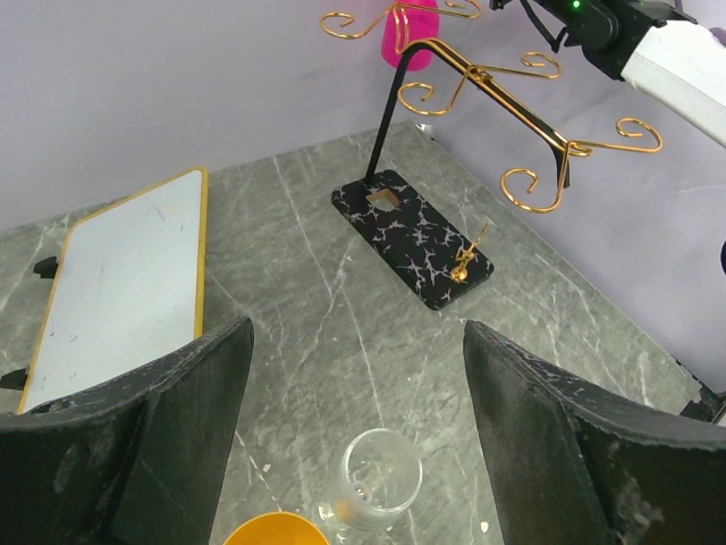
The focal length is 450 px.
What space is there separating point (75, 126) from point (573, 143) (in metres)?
0.578

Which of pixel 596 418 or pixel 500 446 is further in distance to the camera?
pixel 500 446

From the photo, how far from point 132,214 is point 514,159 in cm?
64.9

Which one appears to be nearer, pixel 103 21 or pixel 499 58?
pixel 103 21

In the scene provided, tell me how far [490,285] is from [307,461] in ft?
1.261

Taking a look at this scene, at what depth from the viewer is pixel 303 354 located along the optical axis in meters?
0.557

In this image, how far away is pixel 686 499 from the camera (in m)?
0.049

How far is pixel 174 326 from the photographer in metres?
0.412

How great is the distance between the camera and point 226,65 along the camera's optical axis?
601 millimetres

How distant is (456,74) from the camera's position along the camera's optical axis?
865 millimetres

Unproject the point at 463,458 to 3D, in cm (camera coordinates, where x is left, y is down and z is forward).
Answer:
(-11.9, 21.4, 51.8)

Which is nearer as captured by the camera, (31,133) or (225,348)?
(225,348)

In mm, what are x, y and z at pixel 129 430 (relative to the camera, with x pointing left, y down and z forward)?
(38, 26, 73)

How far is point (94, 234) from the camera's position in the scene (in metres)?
0.540

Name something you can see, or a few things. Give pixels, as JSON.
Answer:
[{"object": "small clear glass cup", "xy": [369, 494]}]

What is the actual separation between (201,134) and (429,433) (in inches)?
20.71

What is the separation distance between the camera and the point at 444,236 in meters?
0.711

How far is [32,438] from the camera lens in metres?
0.052
